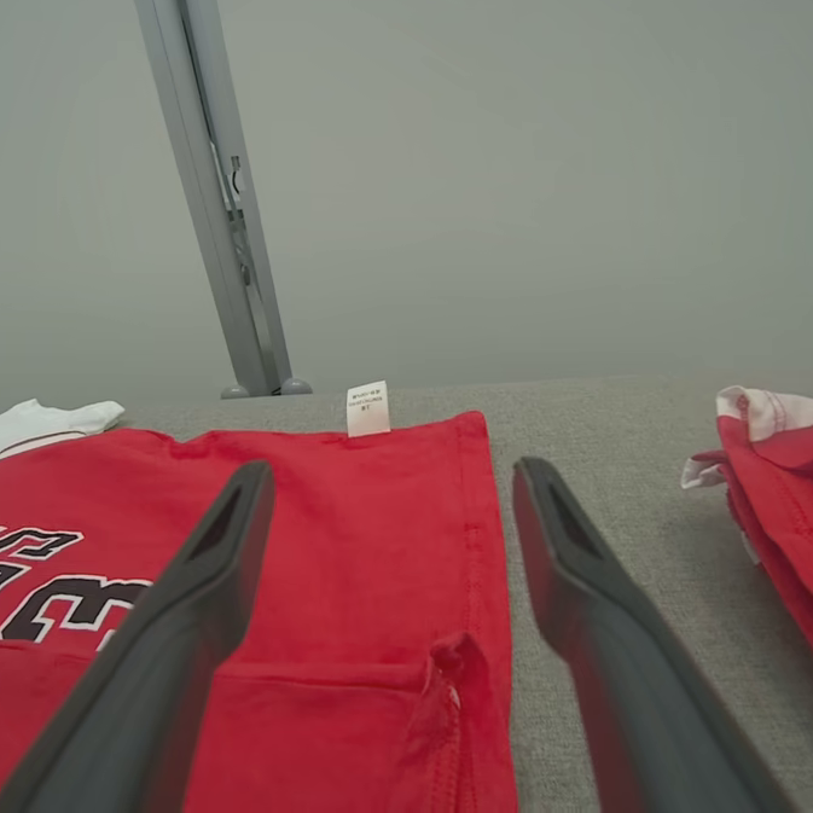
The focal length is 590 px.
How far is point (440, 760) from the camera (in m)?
0.184
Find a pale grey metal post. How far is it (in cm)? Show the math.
Location: (221, 234)
Endpoints: (180, 175), (249, 160)
Apparent span = √((249 − 180)² + (175 − 160)²) = 71 px
Actual span ≈ 7.8 cm
Depth = focal length × actual span ÷ apparent span = 590 × 7.8 ÷ 71 = 64.8 cm
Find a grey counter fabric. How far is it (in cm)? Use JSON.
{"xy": [613, 428], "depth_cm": 36.6}
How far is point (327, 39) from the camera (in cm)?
57.5
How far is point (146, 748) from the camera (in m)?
0.061
